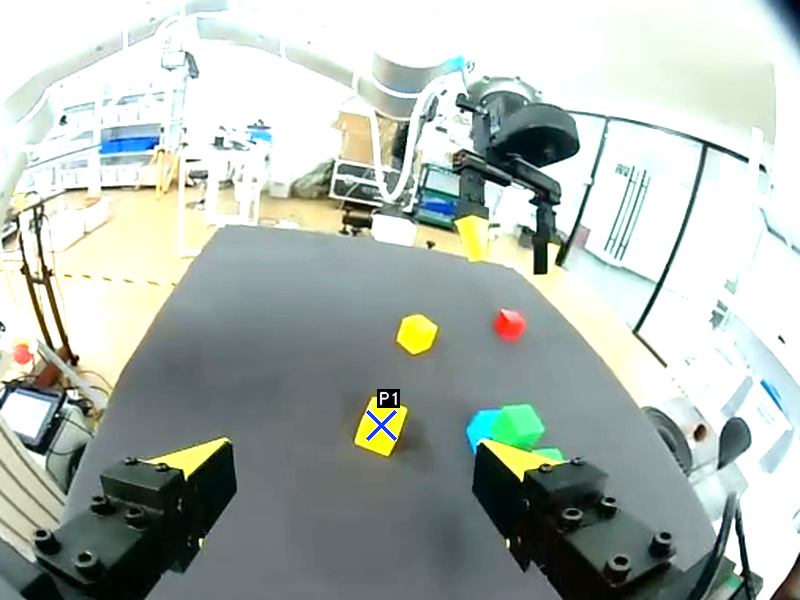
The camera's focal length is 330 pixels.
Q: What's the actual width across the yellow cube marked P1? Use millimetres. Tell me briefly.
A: The yellow cube marked P1 measures 30 millimetres across.
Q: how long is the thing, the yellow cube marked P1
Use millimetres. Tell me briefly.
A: The estimated length of the yellow cube marked P1 is 44 millimetres.
